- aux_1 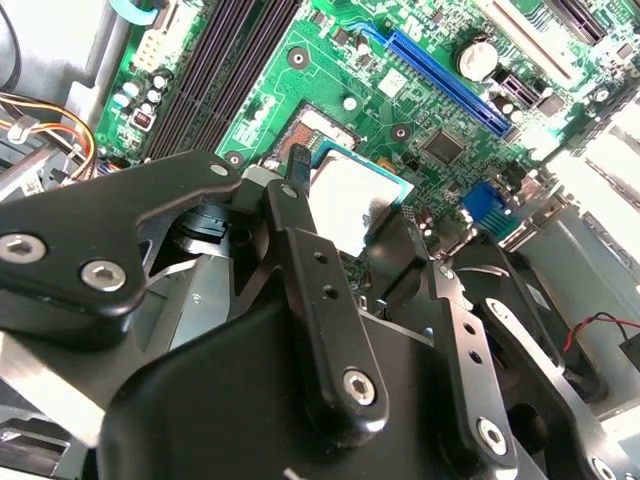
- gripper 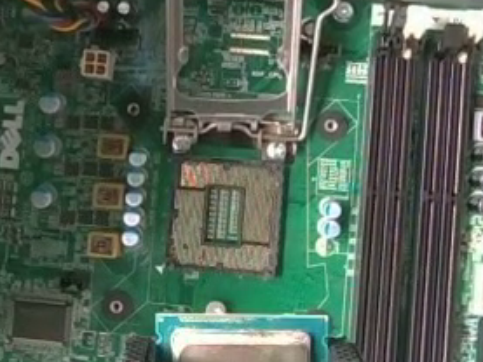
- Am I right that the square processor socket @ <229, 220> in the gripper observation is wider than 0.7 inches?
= Yes
